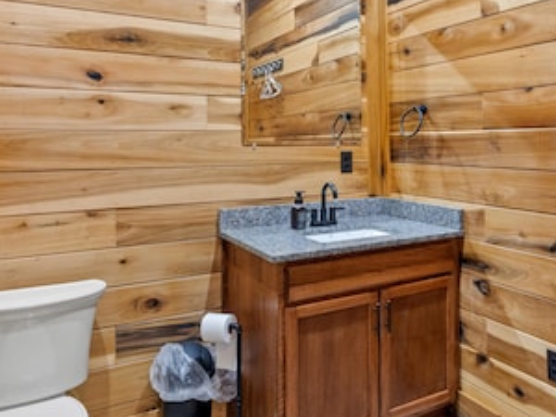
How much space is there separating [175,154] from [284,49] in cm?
74

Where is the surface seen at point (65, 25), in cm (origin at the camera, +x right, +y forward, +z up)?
(-82, 215, 73)

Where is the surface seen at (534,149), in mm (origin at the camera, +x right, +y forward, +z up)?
(994, 1919, 226)

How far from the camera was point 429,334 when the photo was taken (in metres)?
2.30

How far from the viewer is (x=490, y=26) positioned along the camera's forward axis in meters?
2.05

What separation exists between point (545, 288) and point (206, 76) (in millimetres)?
1667

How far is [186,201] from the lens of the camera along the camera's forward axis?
2423 millimetres

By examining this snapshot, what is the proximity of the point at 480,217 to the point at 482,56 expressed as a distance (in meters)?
0.70

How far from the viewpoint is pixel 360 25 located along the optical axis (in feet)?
8.79

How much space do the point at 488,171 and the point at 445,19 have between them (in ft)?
2.45

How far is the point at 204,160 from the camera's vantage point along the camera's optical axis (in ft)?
7.99

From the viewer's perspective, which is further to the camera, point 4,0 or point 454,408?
point 454,408

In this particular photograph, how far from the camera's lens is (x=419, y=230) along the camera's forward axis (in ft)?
7.68

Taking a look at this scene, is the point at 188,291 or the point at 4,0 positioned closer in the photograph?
the point at 4,0

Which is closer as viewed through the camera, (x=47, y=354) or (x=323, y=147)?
(x=47, y=354)

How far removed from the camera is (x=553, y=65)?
70.7 inches

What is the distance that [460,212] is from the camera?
2318 millimetres

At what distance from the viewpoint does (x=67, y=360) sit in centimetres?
209

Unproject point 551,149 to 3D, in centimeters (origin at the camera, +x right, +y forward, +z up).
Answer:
(103, 185, 22)

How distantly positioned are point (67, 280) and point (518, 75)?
1.95 m

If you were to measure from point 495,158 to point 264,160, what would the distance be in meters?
1.06
